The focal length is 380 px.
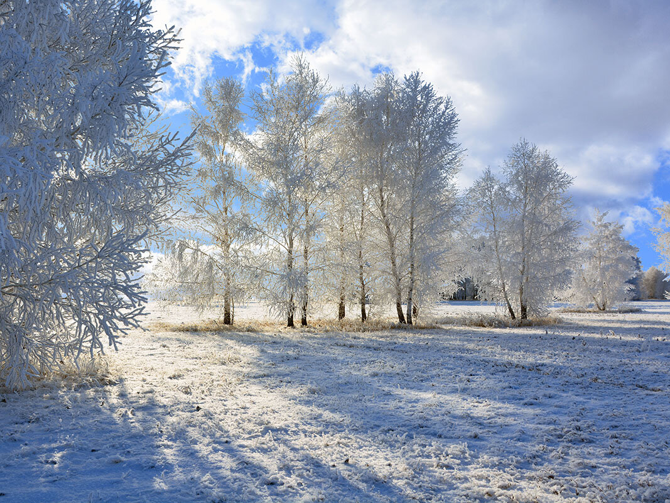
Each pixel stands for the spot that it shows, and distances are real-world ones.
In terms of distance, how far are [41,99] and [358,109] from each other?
12.5 meters

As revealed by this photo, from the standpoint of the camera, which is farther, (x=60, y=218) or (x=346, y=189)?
(x=346, y=189)

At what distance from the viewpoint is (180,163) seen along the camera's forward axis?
6.69m

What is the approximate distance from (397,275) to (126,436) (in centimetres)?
1205

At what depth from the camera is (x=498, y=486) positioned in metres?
3.12

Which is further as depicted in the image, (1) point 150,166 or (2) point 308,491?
(1) point 150,166

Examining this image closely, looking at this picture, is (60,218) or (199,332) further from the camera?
(199,332)

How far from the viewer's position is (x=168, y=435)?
3985mm

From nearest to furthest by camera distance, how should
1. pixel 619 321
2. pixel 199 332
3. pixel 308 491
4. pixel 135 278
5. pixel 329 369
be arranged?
pixel 308 491, pixel 135 278, pixel 329 369, pixel 199 332, pixel 619 321

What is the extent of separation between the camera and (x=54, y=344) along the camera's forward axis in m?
5.33

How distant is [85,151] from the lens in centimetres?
463

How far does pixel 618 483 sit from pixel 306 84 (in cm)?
1442

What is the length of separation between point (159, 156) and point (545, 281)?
55.4 feet

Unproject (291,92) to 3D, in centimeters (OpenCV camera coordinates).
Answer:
(-165, -607, 1451)

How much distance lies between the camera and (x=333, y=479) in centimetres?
317

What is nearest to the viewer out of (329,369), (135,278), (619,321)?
(135,278)

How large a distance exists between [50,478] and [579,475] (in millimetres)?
4428

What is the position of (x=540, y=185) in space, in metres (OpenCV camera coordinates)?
(9.65, -3.11, 17.96)

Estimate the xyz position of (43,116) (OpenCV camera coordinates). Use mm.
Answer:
(-4162, -1931, 5398)

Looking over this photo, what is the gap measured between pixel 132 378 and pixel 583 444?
6.44 meters

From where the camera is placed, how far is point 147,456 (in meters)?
3.49

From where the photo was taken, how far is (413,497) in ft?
9.66

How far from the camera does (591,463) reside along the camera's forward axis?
352 cm
